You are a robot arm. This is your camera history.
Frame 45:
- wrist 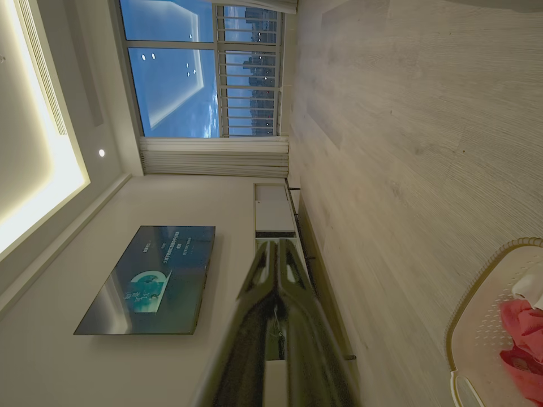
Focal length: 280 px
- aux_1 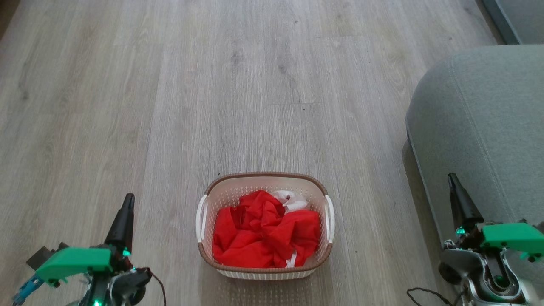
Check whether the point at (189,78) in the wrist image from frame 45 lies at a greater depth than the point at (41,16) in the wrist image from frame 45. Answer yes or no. yes
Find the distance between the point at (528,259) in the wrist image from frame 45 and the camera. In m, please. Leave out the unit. 0.39
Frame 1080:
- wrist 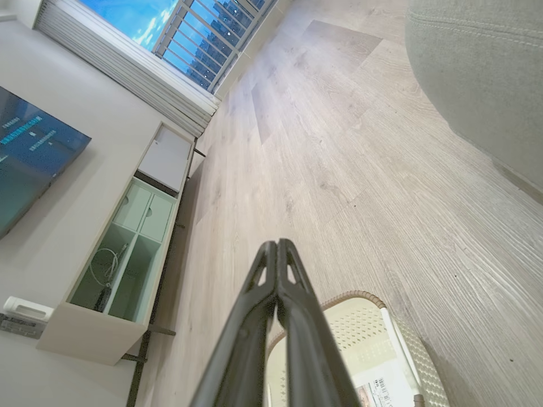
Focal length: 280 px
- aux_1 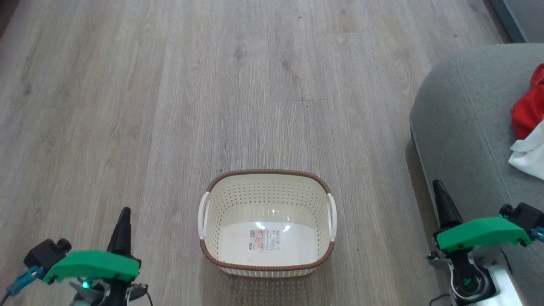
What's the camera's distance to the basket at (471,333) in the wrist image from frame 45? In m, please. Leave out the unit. 0.49
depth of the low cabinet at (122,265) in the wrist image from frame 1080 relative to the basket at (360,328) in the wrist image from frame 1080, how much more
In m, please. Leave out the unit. 0.93
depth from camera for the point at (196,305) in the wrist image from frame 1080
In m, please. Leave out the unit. 1.35
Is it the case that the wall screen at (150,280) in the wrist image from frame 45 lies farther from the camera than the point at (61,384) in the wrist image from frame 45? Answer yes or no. yes
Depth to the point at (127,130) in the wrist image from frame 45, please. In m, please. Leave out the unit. 4.04
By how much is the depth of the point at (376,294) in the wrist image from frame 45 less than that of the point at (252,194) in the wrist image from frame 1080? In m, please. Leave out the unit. 0.27
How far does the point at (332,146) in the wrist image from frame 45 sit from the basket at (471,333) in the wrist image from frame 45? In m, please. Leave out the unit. 1.48
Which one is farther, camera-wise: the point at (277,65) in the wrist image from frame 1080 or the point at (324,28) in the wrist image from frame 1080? point at (277,65) in the wrist image from frame 1080
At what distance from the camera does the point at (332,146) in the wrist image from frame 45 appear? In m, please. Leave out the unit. 1.84
